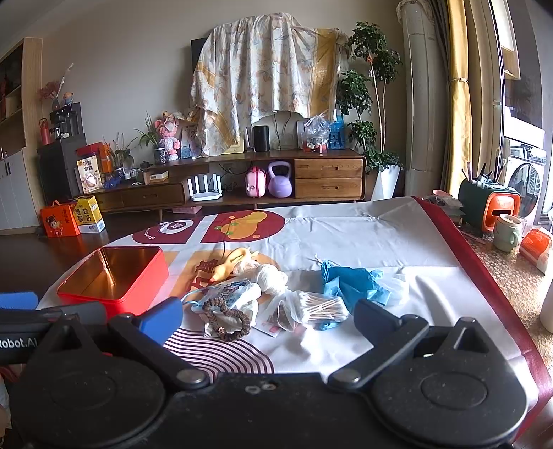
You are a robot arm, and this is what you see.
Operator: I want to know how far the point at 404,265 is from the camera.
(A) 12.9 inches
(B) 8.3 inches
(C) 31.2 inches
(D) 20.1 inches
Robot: (D)
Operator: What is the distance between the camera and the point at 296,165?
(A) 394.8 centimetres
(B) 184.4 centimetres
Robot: (B)
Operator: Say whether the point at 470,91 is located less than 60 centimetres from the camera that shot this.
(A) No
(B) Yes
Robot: (A)
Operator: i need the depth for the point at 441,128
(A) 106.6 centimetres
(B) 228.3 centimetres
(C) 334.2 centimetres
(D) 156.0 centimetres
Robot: (D)
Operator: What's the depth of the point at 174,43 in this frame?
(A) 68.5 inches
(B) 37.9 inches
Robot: (A)
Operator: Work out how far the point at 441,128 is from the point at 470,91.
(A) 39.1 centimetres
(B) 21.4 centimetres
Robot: (A)
